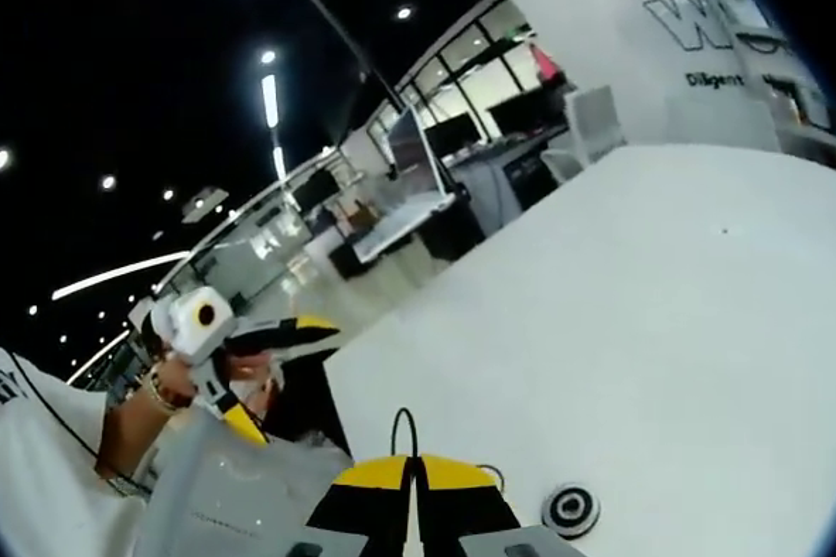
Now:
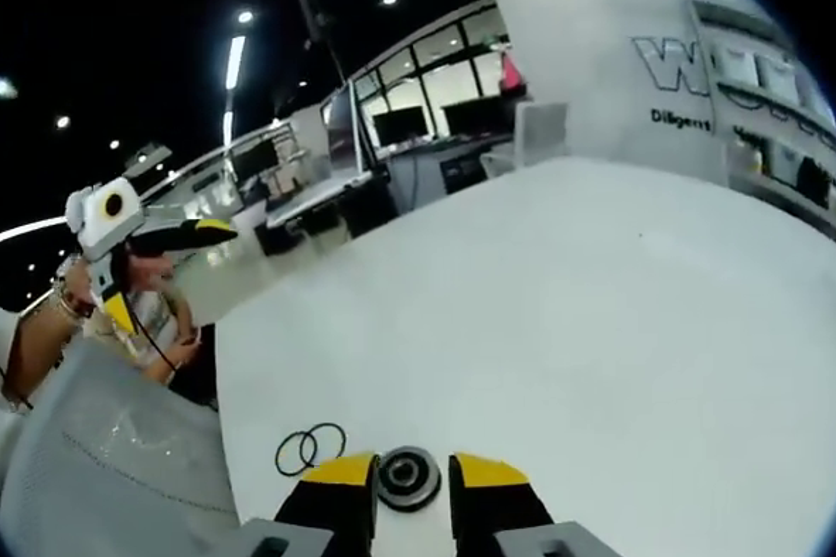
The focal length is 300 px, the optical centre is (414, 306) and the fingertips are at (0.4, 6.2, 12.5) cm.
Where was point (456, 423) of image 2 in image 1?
[603, 452]
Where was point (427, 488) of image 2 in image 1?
[590, 518]
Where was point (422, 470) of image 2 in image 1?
[587, 503]
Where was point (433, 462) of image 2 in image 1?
[593, 495]
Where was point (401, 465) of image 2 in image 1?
[568, 500]
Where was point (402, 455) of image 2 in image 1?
[568, 491]
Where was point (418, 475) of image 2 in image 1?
[583, 508]
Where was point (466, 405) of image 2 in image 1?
[610, 433]
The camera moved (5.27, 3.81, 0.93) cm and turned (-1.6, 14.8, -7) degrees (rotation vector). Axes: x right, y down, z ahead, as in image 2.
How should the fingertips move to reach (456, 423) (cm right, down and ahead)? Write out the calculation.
Same point in image 1: (603, 452)
Lens distortion: too large to triangulate
Depth by eye ~ 21.0 cm
Right of the camera ~ 3.1 cm
Down from the camera ~ 8.7 cm
From the fingertips = (right, down, depth) - fingertips = (3.1, 8.7, 21.0) - (0.4, 6.2, 12.5) = (2.7, 2.5, 8.5) cm
Would closing now pinch that exact spot? no
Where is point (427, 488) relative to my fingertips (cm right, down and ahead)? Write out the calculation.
Same point in image 1: (590, 518)
Lens distortion: too large to triangulate
Depth by eye ~ 15.6 cm
Right of the camera ~ 0.7 cm
Down from the camera ~ 10.9 cm
From the fingertips = (right, down, depth) - fingertips = (0.7, 10.9, 15.6) - (0.4, 6.2, 12.5) = (0.3, 4.7, 3.1) cm
Would closing now pinch that exact spot? no
